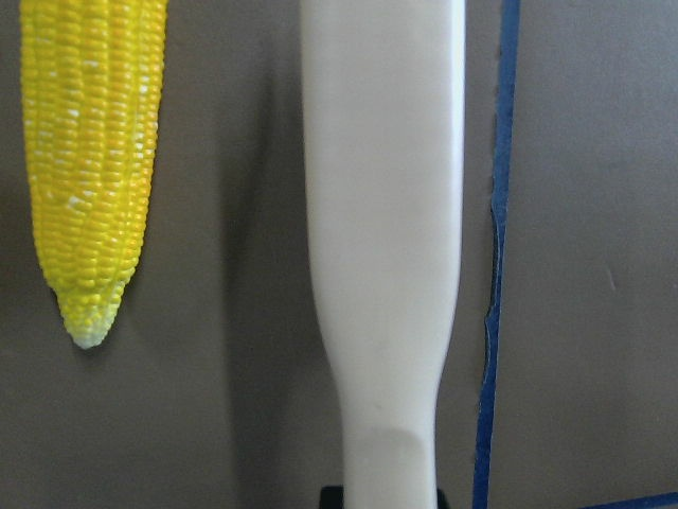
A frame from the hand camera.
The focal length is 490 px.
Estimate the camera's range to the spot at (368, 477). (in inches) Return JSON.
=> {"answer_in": 5.7}
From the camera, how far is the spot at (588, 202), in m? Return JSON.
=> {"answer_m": 0.287}
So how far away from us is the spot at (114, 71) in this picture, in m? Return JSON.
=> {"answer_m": 0.195}
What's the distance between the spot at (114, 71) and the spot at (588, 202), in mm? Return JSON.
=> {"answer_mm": 256}
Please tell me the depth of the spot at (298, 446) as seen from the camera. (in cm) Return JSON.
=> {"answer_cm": 28.2}
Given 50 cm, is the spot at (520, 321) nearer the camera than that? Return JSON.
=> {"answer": true}
